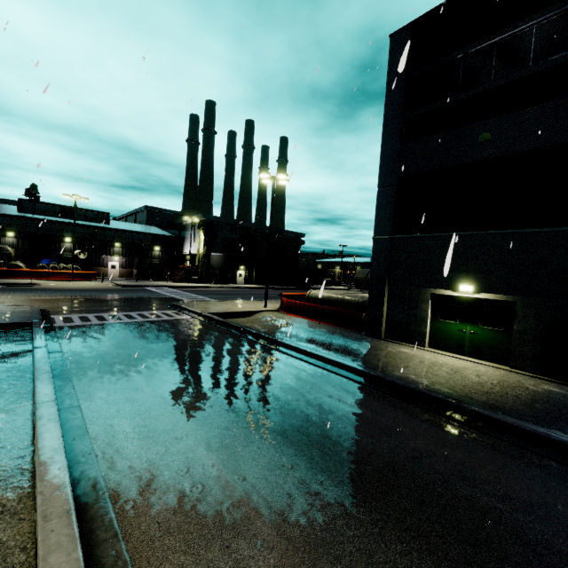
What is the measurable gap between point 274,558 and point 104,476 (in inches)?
109

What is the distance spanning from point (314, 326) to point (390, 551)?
43.3 feet

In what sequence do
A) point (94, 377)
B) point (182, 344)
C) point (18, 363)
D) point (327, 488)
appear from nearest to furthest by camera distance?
point (327, 488) → point (94, 377) → point (18, 363) → point (182, 344)

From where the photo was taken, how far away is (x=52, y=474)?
12.4 feet

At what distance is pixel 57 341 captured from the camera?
10359 millimetres

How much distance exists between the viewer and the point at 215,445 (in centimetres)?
508

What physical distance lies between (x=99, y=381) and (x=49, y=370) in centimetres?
119

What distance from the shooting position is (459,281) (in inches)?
465

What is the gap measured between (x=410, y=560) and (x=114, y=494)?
3835 millimetres

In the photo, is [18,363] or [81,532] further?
[18,363]

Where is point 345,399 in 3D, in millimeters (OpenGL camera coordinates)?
(1592, -2989, -7328)

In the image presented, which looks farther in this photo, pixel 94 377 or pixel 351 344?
pixel 351 344

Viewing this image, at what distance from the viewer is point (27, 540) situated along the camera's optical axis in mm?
3375

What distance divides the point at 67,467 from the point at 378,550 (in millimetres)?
4216

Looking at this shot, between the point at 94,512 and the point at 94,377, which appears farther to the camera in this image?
the point at 94,377

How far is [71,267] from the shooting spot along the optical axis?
119 feet

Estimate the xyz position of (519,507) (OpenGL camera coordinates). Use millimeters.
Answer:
(3448, -3267, -4156)

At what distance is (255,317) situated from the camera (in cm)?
1934

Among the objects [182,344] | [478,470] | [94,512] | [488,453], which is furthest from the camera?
[182,344]

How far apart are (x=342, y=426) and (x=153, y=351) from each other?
719 cm

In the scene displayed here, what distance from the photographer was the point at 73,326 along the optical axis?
42.8ft

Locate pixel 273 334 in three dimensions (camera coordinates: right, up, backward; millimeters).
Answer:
(-544, -2672, -15133)

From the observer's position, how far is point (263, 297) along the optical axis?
32.0 metres
